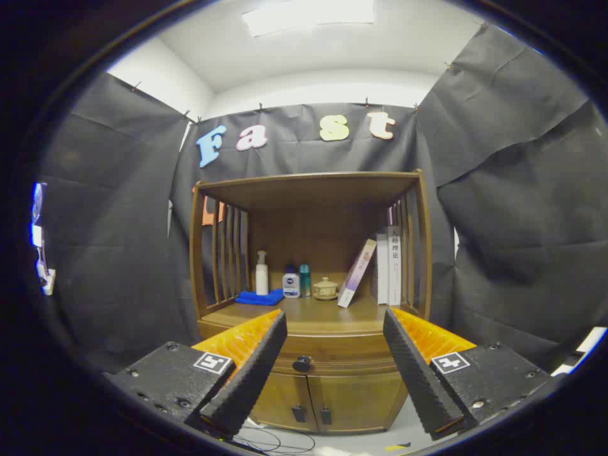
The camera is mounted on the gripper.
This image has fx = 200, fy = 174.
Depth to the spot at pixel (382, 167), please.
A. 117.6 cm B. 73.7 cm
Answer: A
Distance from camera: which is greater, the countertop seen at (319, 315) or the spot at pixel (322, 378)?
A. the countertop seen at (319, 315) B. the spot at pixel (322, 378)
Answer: A
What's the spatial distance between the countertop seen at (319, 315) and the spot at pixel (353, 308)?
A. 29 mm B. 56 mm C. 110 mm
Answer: C
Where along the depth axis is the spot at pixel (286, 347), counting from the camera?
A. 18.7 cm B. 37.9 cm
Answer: B
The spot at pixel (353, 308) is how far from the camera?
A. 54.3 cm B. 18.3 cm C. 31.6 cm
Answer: A
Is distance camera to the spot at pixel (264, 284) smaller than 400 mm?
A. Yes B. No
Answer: B
